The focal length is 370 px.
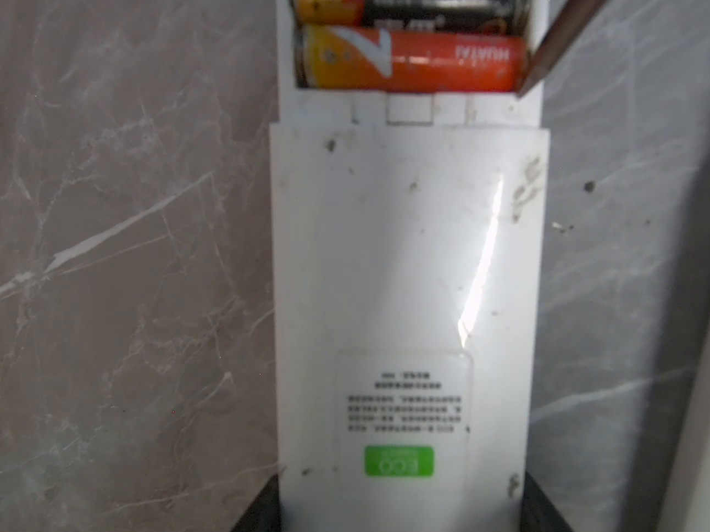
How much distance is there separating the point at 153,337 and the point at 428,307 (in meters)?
0.141

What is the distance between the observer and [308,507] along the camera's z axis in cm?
8.2

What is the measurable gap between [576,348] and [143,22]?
17.4cm

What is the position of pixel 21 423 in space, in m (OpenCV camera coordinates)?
(-0.207, 0.093, 0.256)

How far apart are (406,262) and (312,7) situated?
0.048 meters

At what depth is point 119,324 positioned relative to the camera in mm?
182

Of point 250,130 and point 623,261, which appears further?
point 250,130

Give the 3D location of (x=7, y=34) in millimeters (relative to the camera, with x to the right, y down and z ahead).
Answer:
(-158, -99, 197)

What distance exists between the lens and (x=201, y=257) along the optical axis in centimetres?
14.6

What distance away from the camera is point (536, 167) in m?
0.067

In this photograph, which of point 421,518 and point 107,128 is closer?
point 421,518

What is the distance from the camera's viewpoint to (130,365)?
182 mm

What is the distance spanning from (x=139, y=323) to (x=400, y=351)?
0.464 feet

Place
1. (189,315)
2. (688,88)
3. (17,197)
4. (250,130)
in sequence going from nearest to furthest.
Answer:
(688,88), (250,130), (189,315), (17,197)

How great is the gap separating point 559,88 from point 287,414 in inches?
3.48

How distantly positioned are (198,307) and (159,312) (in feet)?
0.082

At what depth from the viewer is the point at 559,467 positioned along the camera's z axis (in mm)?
86

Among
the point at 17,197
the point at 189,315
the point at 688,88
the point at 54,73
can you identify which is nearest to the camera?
the point at 688,88

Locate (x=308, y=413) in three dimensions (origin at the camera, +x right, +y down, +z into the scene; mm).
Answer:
(-10, 30, 80)

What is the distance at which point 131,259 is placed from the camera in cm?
17.0

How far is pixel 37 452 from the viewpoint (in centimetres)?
25.1

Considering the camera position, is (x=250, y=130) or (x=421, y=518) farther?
(x=250, y=130)

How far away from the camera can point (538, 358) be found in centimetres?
8.5
